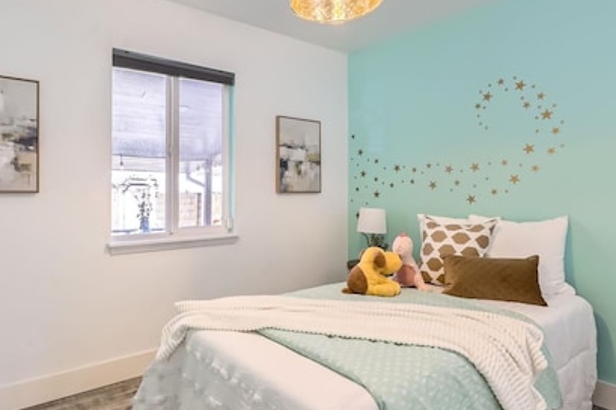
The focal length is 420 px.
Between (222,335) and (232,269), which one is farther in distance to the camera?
(232,269)

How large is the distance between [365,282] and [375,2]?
1.41m

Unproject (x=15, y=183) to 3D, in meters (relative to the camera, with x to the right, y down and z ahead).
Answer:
(-1.57, -0.12, 2.10)

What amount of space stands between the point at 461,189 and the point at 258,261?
1.58 m

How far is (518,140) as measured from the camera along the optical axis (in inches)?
111

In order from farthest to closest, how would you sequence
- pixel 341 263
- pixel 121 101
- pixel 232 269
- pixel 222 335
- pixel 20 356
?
pixel 341 263, pixel 232 269, pixel 121 101, pixel 20 356, pixel 222 335

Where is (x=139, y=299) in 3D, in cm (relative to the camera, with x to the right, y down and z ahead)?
(-109, 60, 263)

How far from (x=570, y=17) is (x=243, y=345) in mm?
2605

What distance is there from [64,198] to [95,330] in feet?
2.69

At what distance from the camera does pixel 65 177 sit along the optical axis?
2.30 metres

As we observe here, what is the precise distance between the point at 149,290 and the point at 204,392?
48.4 inches

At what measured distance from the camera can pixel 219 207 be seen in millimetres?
3087

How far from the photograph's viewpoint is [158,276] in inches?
107

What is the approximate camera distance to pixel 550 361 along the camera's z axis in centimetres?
199

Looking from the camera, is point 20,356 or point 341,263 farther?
point 341,263

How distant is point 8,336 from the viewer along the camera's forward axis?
213cm

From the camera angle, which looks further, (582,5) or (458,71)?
(458,71)

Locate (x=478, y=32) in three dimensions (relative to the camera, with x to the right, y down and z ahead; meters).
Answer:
(1.16, -1.20, 2.97)

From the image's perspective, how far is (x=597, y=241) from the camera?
254 centimetres

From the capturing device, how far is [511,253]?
2597mm

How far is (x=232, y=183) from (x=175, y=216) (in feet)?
1.60

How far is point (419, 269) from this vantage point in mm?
2864

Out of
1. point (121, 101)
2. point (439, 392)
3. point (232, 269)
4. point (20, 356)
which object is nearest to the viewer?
point (439, 392)
